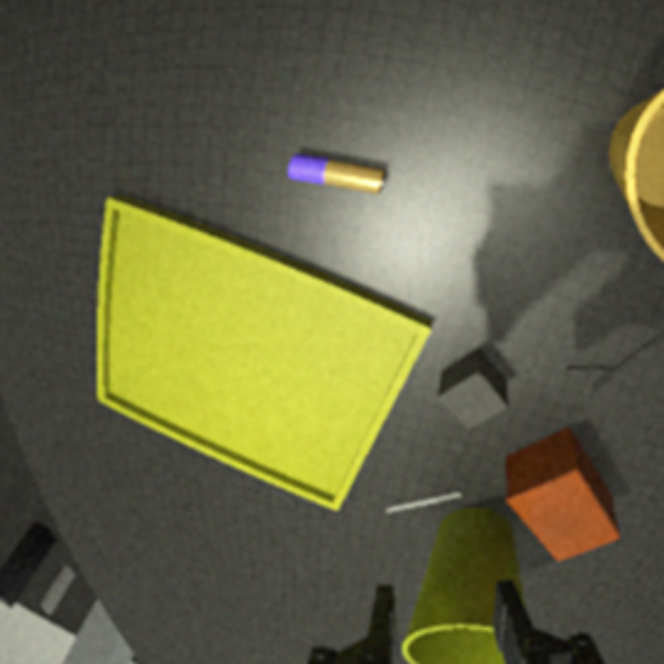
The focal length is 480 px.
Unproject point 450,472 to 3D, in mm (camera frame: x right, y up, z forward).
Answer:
(86, -103, 335)

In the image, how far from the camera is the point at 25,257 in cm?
35.4

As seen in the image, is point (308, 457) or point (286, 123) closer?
point (286, 123)

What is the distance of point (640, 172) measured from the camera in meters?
0.207

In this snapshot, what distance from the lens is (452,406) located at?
27.4 cm

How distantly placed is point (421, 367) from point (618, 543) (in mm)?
236

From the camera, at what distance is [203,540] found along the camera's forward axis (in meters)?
0.467

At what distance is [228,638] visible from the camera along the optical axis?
1.930 feet

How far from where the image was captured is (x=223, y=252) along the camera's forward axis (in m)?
0.300

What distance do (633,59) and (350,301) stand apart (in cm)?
20.8

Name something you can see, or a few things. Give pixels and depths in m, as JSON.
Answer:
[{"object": "battery", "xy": [338, 174], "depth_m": 0.248}, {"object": "cup", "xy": [462, 596], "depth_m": 0.264}, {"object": "tray", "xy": [245, 350], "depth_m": 0.331}, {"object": "block", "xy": [474, 389], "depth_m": 0.264}]

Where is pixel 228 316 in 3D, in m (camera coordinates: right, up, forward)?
(-0.070, 0.012, 0.321)

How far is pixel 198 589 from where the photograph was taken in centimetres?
52.9

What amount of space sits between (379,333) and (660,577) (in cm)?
35.1

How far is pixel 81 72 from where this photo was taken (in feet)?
0.884

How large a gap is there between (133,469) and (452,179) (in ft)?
1.280
